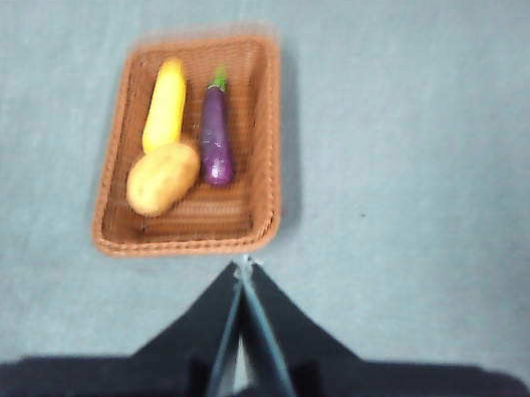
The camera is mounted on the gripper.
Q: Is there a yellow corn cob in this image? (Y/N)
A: Y
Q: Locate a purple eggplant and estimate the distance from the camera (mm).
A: x=215, y=135, 506 mm
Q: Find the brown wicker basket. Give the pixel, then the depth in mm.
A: x=260, y=145, 504 mm
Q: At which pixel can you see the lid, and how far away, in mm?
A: I'd need a view that shows the lid, and this one doesn't.
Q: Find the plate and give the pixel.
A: I don't see a plate.
